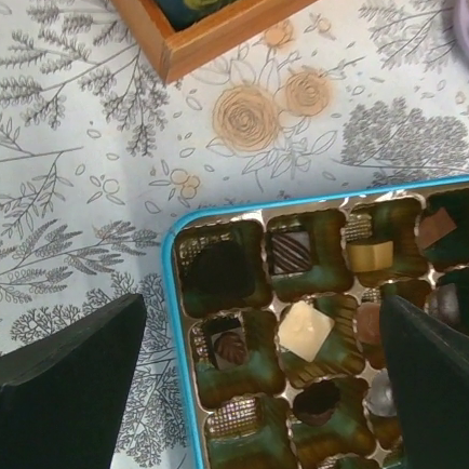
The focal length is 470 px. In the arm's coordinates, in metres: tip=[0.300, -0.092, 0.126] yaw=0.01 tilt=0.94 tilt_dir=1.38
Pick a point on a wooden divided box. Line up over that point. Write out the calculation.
Wooden divided box: at (182, 50)
Spot straight below the gripper: (218, 287)
Error right in the picture ≈ -0.021 m
Error up in the picture ≈ 0.111 m
Picture right, in the arm's axes = (cos(yaw), sin(yaw)) = (cos(0.01), sin(0.01)) = (1.000, 0.010)
Picture up, in the arm's axes = (-sin(yaw), cos(yaw)) = (-0.010, 1.000)
Move = error right × picture right + error up × picture up = -0.021 × (1.000, 0.010) + 0.111 × (-0.010, 1.000) = (-0.022, 0.111) m
Goal = tip + move = (0.300, -0.092) + (-0.022, 0.111) = (0.278, 0.019) m
Distance to move = √((-0.022)² + 0.111²) = 0.113 m
Already lined up (within 0.02 m)? 0.113 ≥ 0.02, so no
